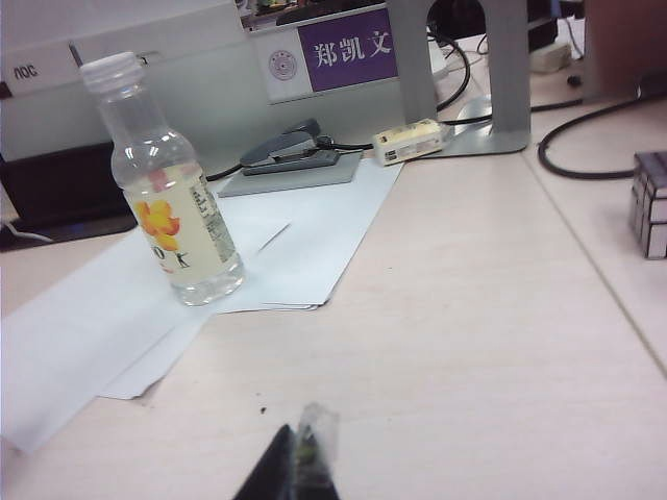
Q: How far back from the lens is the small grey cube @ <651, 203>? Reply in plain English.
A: In this image, the depth of the small grey cube @ <651, 203> is roughly 12.3 in.
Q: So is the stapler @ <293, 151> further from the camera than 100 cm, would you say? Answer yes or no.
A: No.
